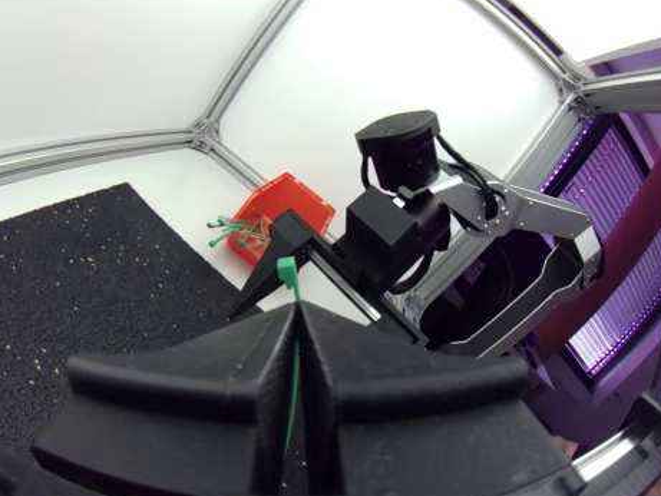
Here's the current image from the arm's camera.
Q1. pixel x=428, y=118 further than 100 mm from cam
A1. yes

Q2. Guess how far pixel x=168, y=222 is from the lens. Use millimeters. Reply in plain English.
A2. Measured from the camera, pixel x=168, y=222 is 512 mm away.

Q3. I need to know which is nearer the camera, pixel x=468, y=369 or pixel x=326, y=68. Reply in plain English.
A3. Weighing pixel x=468, y=369 against pixel x=326, y=68 for camera distance, the nearer is pixel x=468, y=369.

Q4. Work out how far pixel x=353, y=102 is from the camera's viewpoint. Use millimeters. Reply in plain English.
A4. In camera coordinates, pixel x=353, y=102 has a depth of 732 mm.

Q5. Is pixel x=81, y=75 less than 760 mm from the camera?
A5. yes

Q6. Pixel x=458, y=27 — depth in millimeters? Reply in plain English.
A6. The camera depth at pixel x=458, y=27 is 613 mm.

